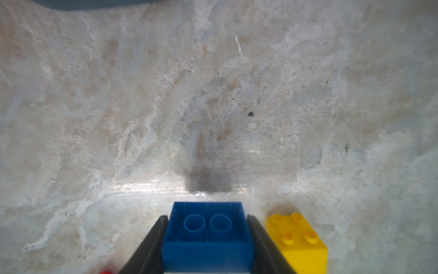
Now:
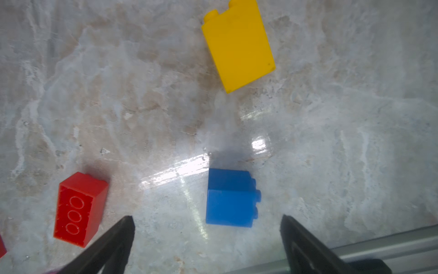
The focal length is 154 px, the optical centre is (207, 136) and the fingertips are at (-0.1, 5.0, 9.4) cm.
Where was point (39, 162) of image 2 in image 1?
[62, 246]
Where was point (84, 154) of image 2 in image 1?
[114, 255]
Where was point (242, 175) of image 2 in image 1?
out of view
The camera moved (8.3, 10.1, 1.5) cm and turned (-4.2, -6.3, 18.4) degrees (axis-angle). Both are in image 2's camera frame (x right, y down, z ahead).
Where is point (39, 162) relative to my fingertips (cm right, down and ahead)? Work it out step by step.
In image 1: (62, 246)
Lens distortion: small
Corrected for the turn = (62, 246) rotated by (4.2, 6.3, -18.4) degrees = (131, 254)
Shift in x = 131 - 39 = 92 px
Pixels from centre = 131 - 207 = -76 px
Depth = (focal length * move right - pixels from centre * move ahead) / shift = (154 * 8.3 - (-76) * 1.5) / 92 = (1278.2 - (-114)) / 92 = 1392.2 / 92 = 15.1 cm
Right of the camera ~ -16.6 cm
Down from the camera ~ 2.3 cm
Offset = (right, down, depth) - fingertips = (-16.6, 2.3, 15.1) - (-0.1, 5.0, 9.4) = (-16.5, -2.7, 5.7) cm
Between the fingers? no
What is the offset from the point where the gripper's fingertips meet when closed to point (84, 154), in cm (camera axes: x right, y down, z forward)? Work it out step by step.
In image 1: (114, 255)
Lens distortion: small
Corrected for the turn = (114, 255) rotated by (4.2, 6.3, -18.4) degrees = (175, 252)
Shift in y = 252 - 154 = 98 px
Pixels from centre = 252 - 136 = 116 px
Depth = (focal length * move down - pixels from centre * move ahead) / shift = (154 * 10.1 - 116 * 1.5) / 98 = (1555.4 - 174) / 98 = 1381.4 / 98 = 14.1 cm
Right of the camera ~ -11.3 cm
Down from the camera ~ 1.5 cm
Offset = (right, down, depth) - fingertips = (-11.3, 1.5, 14.1) - (-0.1, 5.0, 9.4) = (-11.2, -3.5, 4.7) cm
Between the fingers? no
